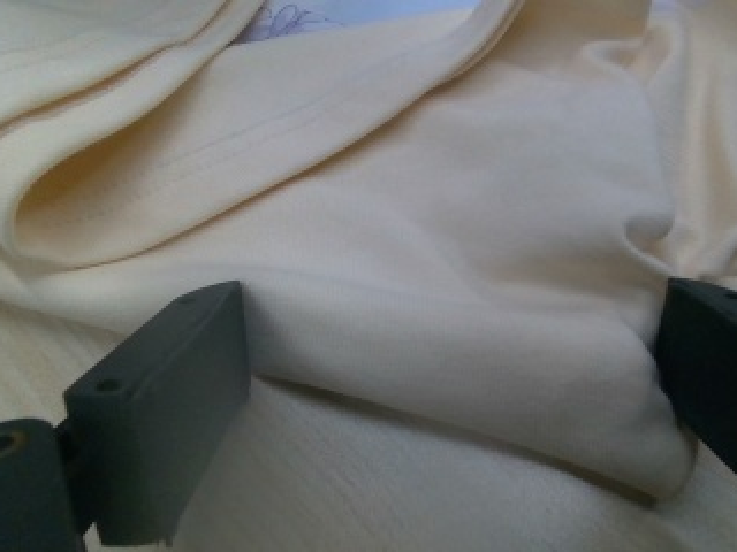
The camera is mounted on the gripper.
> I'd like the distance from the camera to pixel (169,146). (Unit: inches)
4.9in
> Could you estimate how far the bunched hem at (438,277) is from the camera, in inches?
3.6in
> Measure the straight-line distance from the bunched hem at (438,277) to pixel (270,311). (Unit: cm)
3.0cm
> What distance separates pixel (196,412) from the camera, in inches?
2.8in
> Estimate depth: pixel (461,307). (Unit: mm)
83mm
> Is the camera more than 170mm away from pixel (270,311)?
nope
